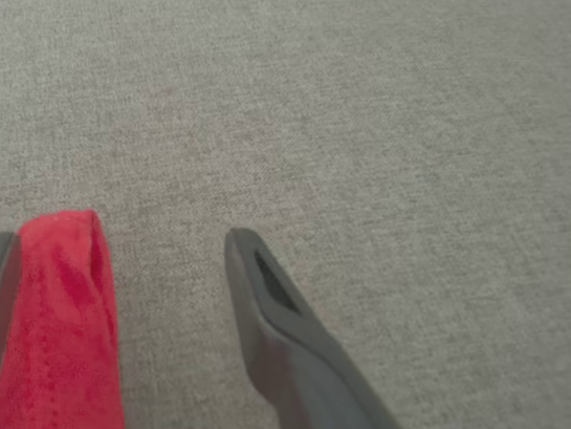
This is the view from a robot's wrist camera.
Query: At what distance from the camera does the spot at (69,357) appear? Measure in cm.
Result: 10.1
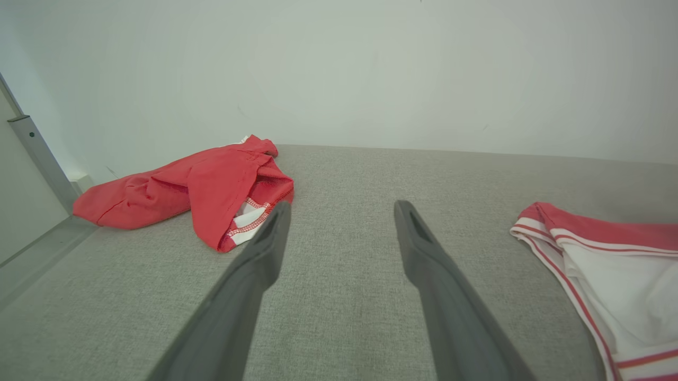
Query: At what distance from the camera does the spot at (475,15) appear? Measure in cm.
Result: 48.0
